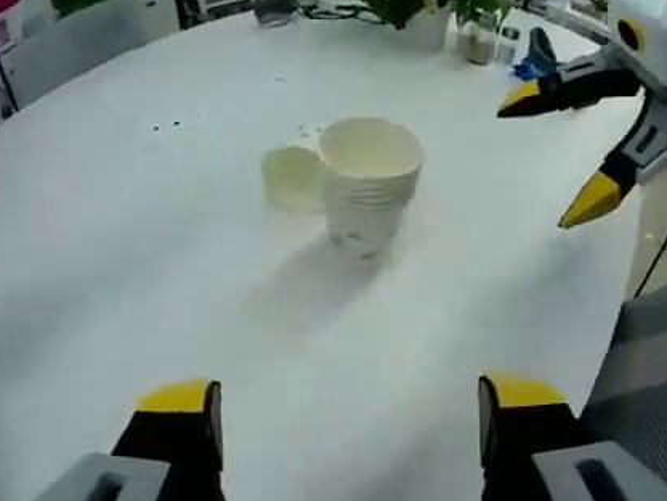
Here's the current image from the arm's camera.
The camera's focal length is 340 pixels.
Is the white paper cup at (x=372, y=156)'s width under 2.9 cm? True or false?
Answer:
false
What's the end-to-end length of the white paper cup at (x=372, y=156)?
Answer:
I'd guess 11.0 cm.
